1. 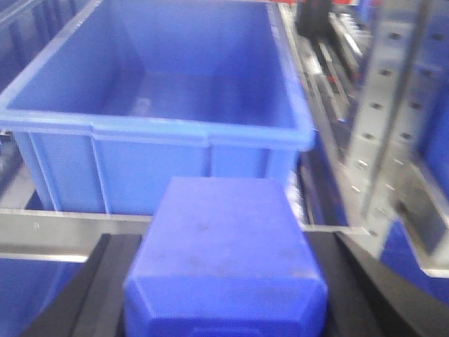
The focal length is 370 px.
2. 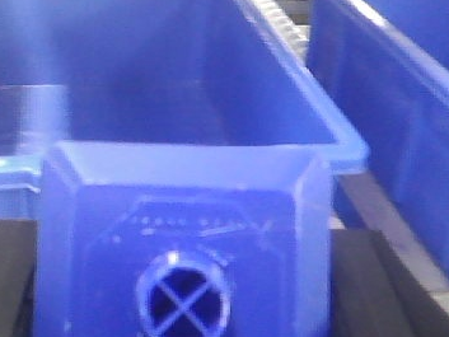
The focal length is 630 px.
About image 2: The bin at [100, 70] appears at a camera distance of 79.3 cm.
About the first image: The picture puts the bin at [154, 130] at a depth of 40.3 cm.
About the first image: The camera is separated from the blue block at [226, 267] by 7.6 cm.
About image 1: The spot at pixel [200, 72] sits 87.0 cm from the camera.
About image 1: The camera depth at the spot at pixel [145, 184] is 46.6 cm.
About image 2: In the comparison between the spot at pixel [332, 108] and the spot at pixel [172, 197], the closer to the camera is the spot at pixel [172, 197].
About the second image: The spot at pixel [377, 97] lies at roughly 70.2 cm from the camera.
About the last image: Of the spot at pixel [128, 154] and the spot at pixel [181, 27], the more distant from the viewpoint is the spot at pixel [181, 27].
